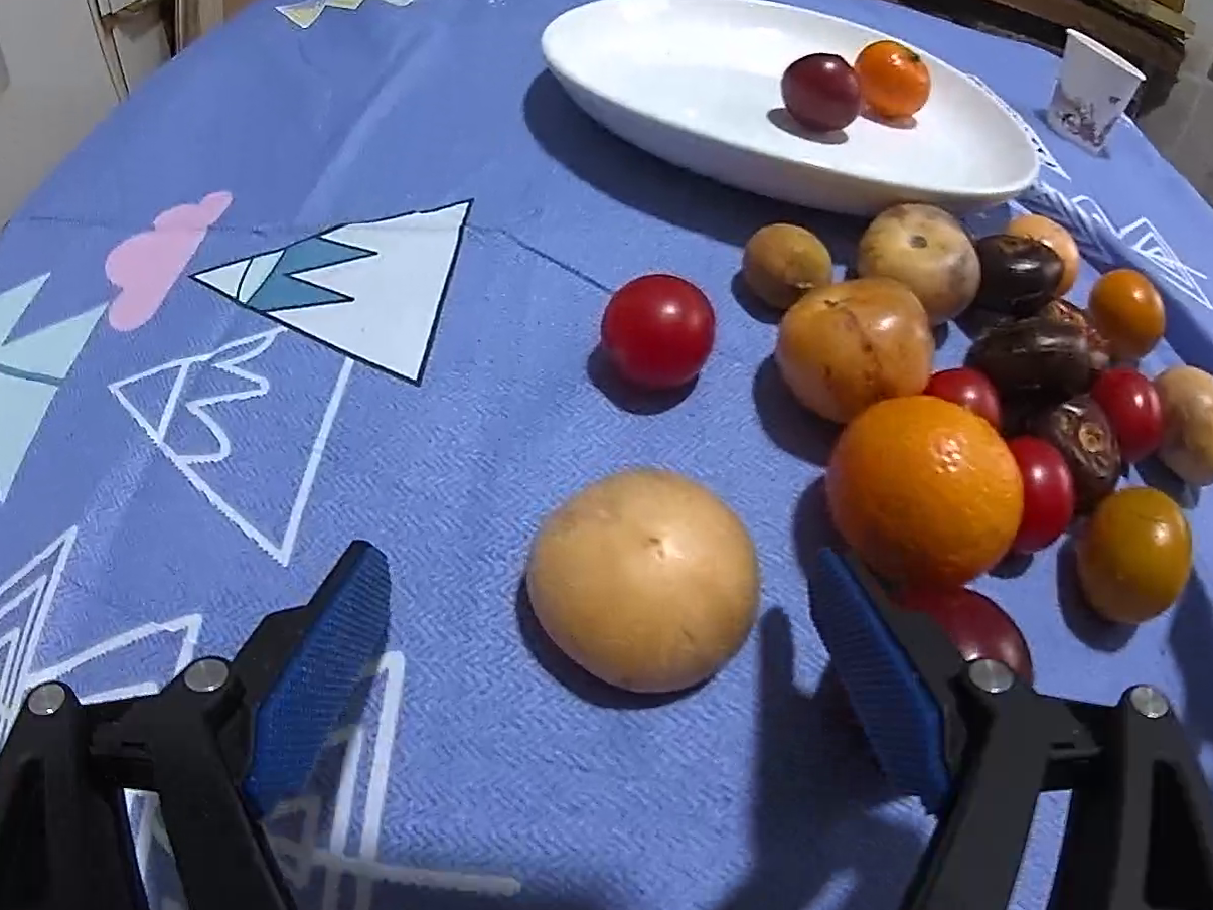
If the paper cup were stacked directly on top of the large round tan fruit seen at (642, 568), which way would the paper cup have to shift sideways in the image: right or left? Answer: left
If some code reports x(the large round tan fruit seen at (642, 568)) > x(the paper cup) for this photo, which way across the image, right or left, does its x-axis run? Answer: left
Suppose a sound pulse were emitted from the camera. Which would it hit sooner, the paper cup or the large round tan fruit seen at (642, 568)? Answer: the large round tan fruit
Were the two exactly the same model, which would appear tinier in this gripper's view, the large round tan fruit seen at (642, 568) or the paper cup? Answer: the paper cup
